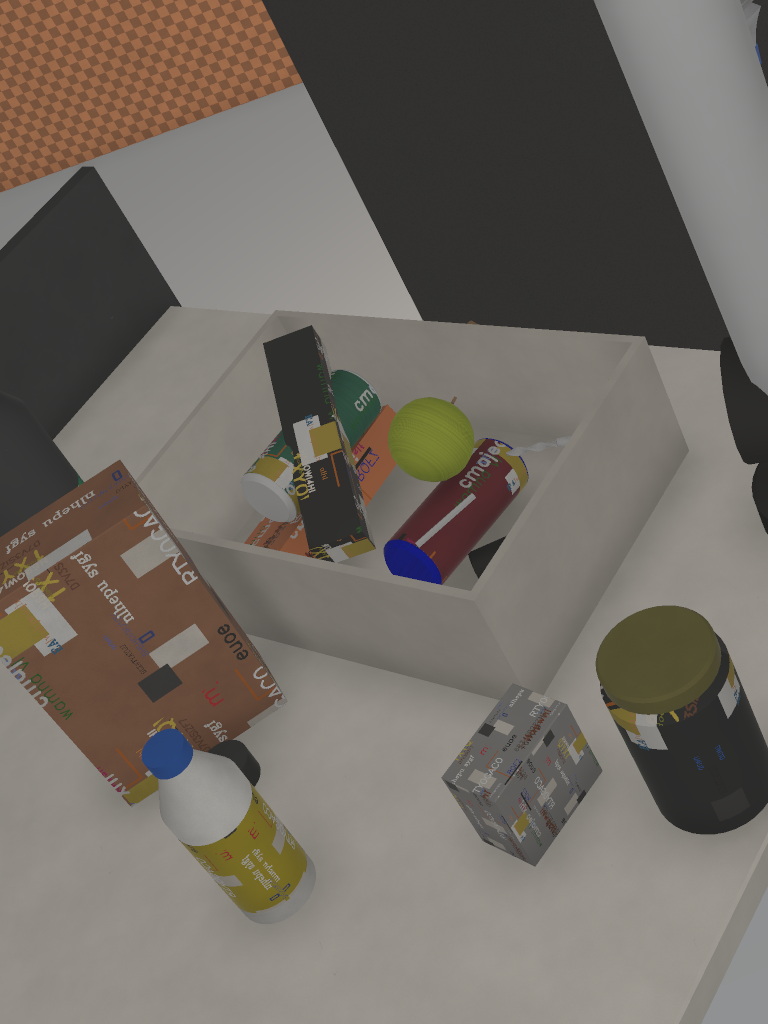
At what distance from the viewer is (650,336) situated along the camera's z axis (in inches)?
72.86

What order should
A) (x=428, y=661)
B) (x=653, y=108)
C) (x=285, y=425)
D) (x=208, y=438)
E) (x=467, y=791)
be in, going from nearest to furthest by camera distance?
(x=653, y=108), (x=467, y=791), (x=428, y=661), (x=285, y=425), (x=208, y=438)

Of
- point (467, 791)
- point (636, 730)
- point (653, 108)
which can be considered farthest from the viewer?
point (467, 791)

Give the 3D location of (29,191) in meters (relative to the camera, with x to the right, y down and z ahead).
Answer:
(-0.940, -0.850, 4.070)

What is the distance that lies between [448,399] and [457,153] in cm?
57.1

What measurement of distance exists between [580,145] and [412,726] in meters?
0.807

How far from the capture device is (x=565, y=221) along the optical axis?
5.836 ft

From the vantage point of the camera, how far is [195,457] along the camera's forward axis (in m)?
1.313

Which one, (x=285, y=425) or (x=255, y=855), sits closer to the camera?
(x=255, y=855)

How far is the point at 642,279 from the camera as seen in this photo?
1.782 metres

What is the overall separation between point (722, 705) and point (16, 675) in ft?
1.620

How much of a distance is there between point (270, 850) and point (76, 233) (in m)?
0.814

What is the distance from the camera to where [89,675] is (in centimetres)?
110.5

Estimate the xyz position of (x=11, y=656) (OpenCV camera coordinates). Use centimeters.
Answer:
(-26.0, 10.1, 107.0)

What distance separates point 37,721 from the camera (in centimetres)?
130.1

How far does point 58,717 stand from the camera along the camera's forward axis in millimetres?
1112

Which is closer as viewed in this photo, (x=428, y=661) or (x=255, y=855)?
(x=255, y=855)

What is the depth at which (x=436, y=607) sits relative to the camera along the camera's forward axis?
1.049m

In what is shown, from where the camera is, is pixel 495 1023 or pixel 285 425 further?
pixel 285 425

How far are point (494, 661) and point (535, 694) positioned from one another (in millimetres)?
75

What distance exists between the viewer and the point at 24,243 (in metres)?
1.550

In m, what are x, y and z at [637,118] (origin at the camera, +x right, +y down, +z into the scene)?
(0.264, -0.411, 1.601)

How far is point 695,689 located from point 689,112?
31.7cm
